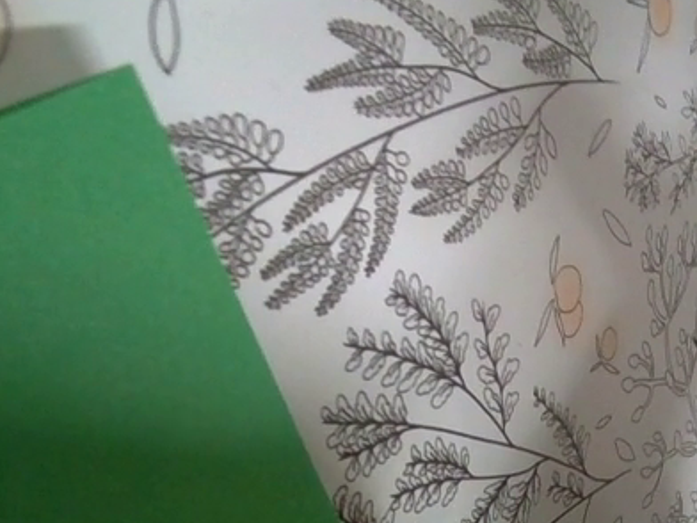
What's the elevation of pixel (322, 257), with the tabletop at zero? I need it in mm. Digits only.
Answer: 0
